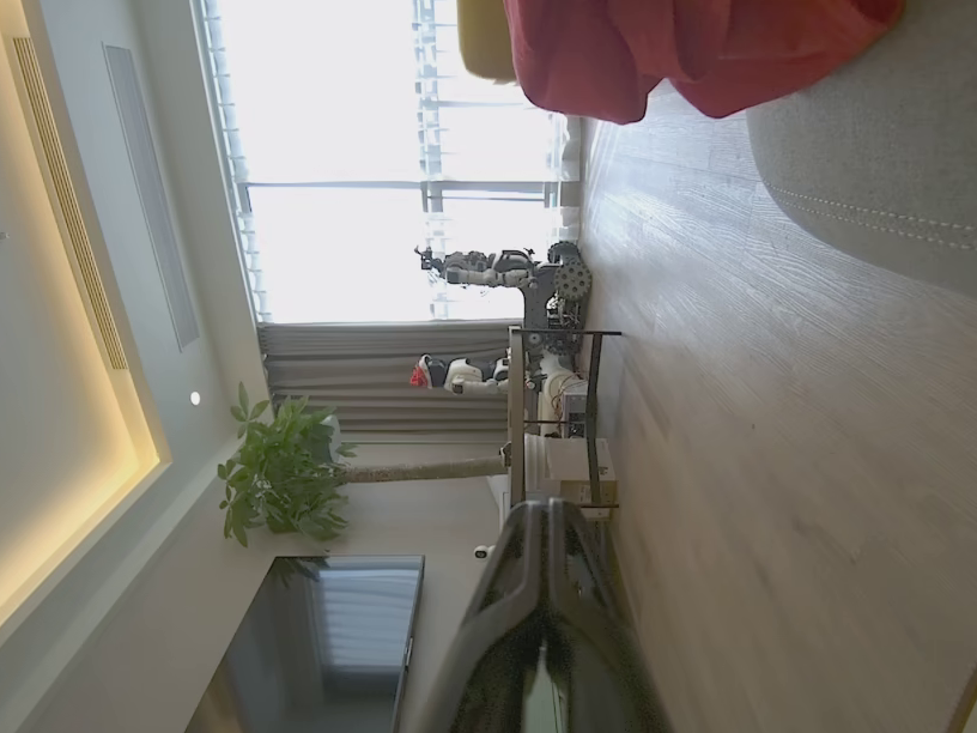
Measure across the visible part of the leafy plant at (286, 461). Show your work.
Physical size: about 74.6 cm
Opposite edges: (218, 466), (337, 458)
Size in the image = sqrt((337 - 218)^2 + (466 - 458)^2) = 119 px
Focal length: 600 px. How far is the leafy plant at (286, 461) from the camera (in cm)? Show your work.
Depth = focal length * physical size / size in the image = 600 * 74.6 / 119 = 376.1 cm
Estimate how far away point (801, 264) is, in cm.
100.4
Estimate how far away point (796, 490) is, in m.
1.042
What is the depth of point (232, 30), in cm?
338.9
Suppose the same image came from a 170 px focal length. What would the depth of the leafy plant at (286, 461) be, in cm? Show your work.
Depth = focal length * physical size / size in the image = 170 * 74.6 / 119 = 106.6 cm
